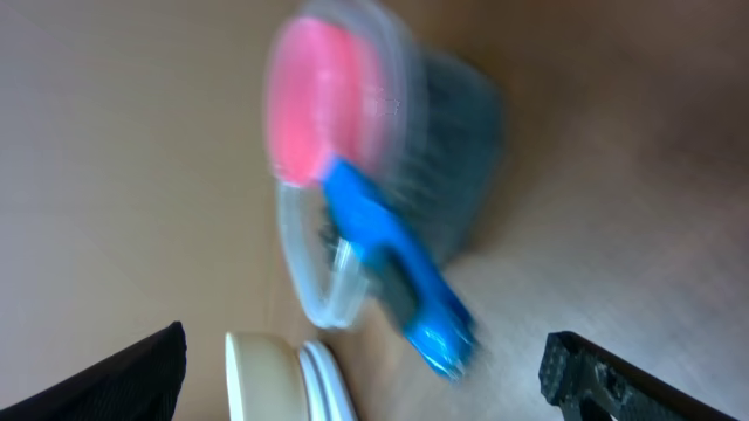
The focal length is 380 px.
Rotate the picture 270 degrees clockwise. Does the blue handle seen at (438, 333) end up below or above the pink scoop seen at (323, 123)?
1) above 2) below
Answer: 1) above
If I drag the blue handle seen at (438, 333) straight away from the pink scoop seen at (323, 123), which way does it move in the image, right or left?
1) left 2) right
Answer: 2) right
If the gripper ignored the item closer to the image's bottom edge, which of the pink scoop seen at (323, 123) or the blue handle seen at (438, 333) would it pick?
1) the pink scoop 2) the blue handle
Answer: 1) the pink scoop
